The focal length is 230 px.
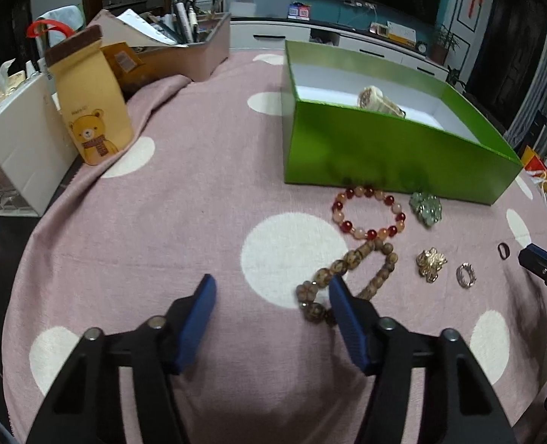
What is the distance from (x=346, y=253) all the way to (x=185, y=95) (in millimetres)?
287

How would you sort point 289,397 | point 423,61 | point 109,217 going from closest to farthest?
point 289,397
point 109,217
point 423,61

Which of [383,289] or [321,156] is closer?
[383,289]

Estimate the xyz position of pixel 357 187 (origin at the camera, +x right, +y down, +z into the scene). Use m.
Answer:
(0.070, -0.029, 0.184)

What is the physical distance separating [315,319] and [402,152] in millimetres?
134

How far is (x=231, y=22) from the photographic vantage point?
3.867ft

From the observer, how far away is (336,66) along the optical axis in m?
0.266

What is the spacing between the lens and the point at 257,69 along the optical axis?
338 mm

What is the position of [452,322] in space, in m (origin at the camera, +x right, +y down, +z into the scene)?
(0.135, 0.076, 0.124)

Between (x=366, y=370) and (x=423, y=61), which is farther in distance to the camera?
(x=423, y=61)

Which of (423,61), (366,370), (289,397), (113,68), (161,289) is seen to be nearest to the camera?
(366,370)

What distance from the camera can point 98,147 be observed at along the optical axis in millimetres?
176

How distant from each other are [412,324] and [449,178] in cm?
13.7

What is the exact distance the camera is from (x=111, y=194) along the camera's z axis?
6.55 inches

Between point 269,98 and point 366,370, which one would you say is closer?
point 366,370

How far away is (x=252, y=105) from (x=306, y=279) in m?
0.218

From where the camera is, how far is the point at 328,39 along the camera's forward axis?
1415 mm

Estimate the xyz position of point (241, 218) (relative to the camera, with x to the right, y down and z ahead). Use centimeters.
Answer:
(-2.2, -0.2, 16.4)

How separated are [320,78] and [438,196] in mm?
227

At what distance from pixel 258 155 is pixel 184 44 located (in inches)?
9.64

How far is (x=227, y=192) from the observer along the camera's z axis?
0.176 meters

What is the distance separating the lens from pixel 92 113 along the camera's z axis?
149mm

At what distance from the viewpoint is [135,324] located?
11.4cm
